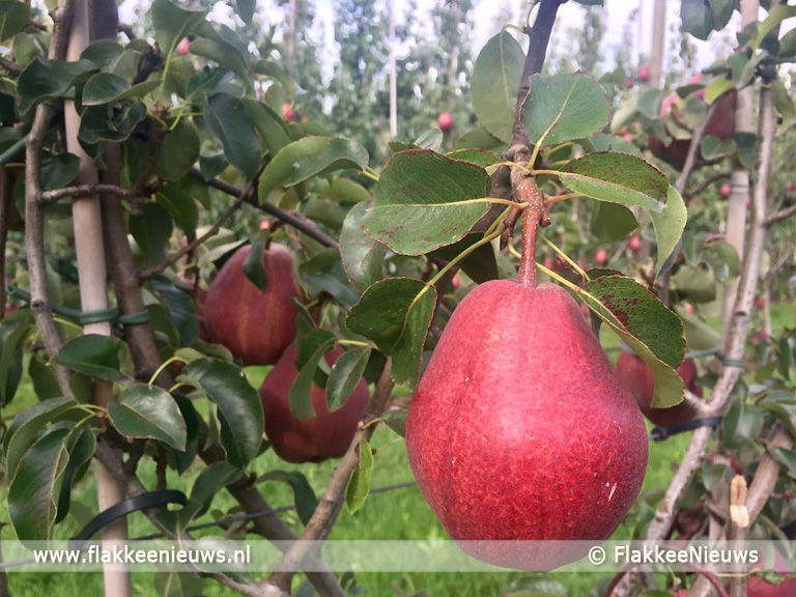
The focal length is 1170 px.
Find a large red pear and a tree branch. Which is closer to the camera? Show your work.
Large red pear: at (524, 430), depth ≈ 42.7 cm
Tree branch: at (334, 488), depth ≈ 59.2 cm
Depths: 42.7 < 59.2
Closer: large red pear
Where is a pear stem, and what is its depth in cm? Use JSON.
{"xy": [529, 224], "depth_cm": 43.2}
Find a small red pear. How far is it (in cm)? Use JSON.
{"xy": [254, 307], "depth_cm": 71.9}
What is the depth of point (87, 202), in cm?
62.1
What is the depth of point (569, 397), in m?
0.435
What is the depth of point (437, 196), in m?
0.431
